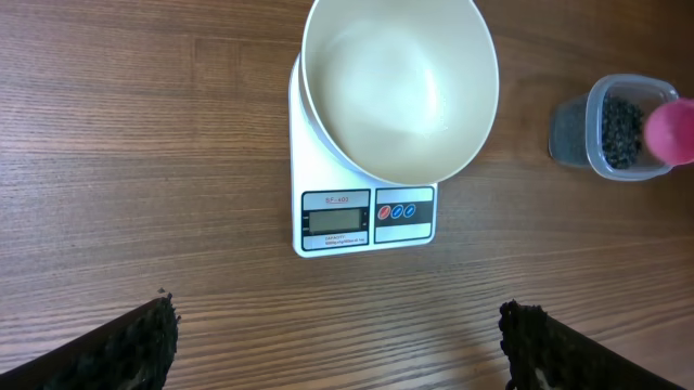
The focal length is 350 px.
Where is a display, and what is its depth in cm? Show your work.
Location: (341, 220)
Edges: (309, 223), (361, 219)
Span in the image = √((361 − 309)² + (223 − 219)²) = 52 px
Actual span ≈ 5.0 cm
Depth = focal length × actual span / span in the image = 350 × 5.0 / 52 = 33.7 cm
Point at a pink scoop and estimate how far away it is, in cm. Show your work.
Location: (668, 131)
Edges: (669, 103), (669, 164)
Span in the image = 164 − 103 = 61 px
Actual span ≈ 7.3 cm
Depth = focal length × actual span / span in the image = 350 × 7.3 / 61 = 41.9 cm
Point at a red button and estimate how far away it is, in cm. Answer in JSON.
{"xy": [384, 211], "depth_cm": 34.5}
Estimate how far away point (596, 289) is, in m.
0.501
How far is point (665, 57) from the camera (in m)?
0.539
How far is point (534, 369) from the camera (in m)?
0.085
